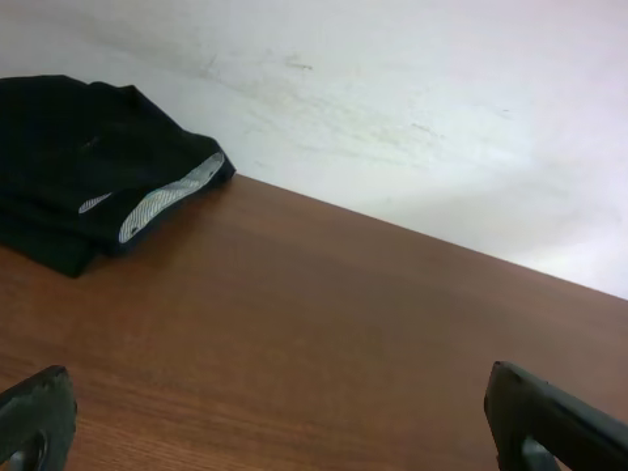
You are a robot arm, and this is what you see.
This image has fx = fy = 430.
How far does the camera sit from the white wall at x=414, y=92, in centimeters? approximately 57.8 centimeters
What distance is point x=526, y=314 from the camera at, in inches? approximately 22.1 inches
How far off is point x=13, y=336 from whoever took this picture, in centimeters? approximately 27.6 centimeters
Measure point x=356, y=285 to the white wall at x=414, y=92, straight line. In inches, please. approximately 11.0 inches
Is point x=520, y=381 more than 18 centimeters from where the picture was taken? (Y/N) N
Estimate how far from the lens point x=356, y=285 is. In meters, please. approximately 0.483 meters
